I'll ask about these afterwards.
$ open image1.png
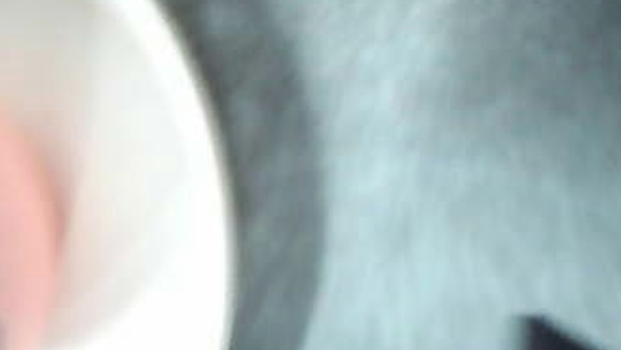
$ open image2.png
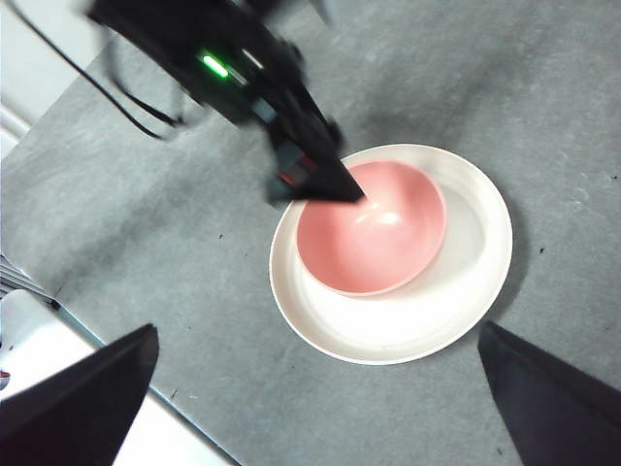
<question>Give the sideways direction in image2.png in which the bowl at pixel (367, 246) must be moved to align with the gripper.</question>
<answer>Left.</answer>
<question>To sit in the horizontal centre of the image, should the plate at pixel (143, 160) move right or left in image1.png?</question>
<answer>Right.</answer>
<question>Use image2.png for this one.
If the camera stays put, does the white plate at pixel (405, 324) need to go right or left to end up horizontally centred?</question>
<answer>Left.</answer>
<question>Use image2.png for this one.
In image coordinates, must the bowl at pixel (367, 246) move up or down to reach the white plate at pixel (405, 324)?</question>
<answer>Down.</answer>
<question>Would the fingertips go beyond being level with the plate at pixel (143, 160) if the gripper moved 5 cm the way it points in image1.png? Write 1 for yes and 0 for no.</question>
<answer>0</answer>
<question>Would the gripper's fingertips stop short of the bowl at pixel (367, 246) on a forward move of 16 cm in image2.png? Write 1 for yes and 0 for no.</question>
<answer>1</answer>
